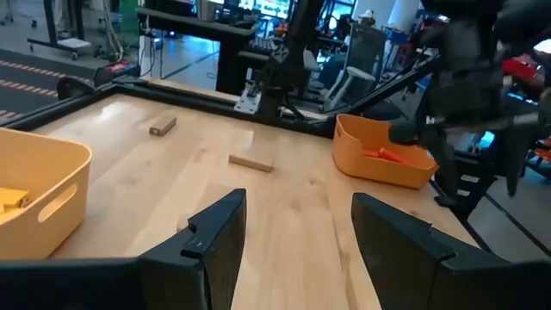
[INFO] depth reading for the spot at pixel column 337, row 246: 35.5 cm
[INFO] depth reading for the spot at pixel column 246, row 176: 45.2 cm
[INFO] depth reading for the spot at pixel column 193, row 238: 6.7 cm
